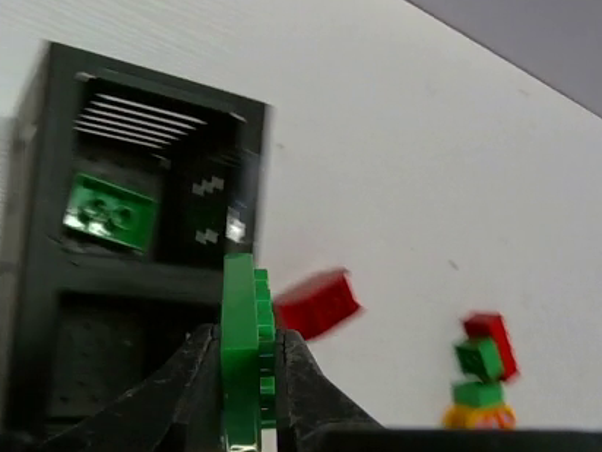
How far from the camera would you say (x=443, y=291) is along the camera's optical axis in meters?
0.53

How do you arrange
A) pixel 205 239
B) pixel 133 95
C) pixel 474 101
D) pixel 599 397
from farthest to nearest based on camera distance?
pixel 599 397 > pixel 474 101 > pixel 205 239 > pixel 133 95

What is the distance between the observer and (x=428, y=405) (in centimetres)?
51.0

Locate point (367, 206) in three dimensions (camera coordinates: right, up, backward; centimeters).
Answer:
(5.5, 1.5, -48.9)

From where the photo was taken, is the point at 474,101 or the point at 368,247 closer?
the point at 368,247

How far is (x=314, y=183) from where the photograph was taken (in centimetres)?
46.2

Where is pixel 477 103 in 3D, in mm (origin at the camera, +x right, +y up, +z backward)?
(169, 117, -571)

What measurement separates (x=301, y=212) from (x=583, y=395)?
41.5 centimetres

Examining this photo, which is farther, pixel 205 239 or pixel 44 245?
pixel 205 239

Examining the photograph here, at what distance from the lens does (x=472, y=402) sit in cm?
51.0

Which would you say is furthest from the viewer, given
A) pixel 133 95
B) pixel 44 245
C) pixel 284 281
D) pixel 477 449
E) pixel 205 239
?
pixel 284 281

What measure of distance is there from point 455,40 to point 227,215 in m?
0.37

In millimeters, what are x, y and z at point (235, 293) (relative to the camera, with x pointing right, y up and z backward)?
(-18, -18, -154)

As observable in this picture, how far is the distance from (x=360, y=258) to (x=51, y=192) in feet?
0.97

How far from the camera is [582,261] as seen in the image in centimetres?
65.0

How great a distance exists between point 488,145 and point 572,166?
0.447ft

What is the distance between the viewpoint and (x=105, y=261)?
0.24m

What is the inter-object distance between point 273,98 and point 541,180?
0.33 m

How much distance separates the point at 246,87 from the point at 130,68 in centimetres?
18.7

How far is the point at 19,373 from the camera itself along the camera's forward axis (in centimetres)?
21.8

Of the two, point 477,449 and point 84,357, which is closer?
point 477,449

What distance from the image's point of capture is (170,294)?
10.03 inches

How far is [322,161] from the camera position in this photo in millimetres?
467
